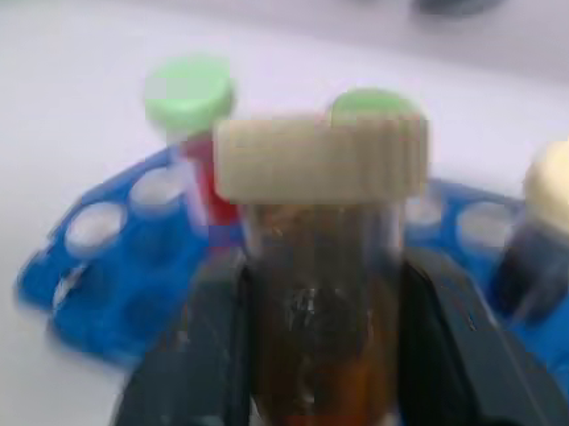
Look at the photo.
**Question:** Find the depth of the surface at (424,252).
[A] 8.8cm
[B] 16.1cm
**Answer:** A

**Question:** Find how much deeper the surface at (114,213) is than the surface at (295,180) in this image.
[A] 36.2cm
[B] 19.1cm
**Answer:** B

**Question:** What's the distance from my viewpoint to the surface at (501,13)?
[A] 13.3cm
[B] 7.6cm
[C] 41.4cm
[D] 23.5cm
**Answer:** C

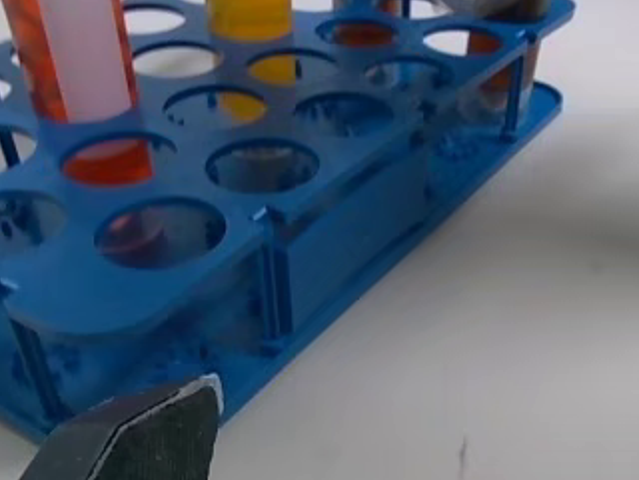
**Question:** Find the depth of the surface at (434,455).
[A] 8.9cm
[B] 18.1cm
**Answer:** B

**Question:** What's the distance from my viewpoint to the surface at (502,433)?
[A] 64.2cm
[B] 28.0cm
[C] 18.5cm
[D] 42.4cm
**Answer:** C

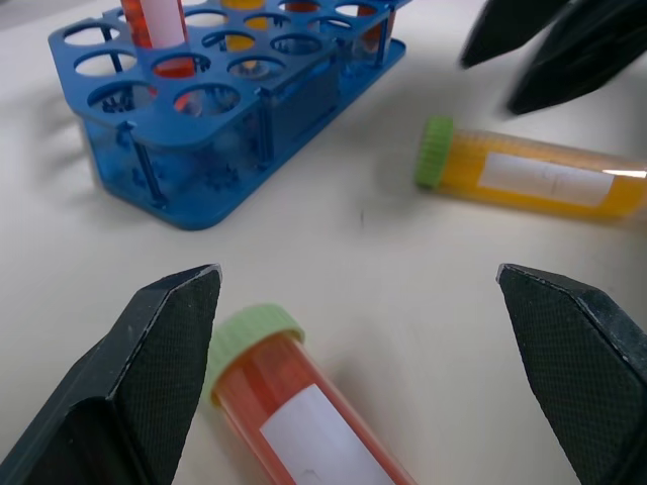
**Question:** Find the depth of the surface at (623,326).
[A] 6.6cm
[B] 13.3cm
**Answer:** A

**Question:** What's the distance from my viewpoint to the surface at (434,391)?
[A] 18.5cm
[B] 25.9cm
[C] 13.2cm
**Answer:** C

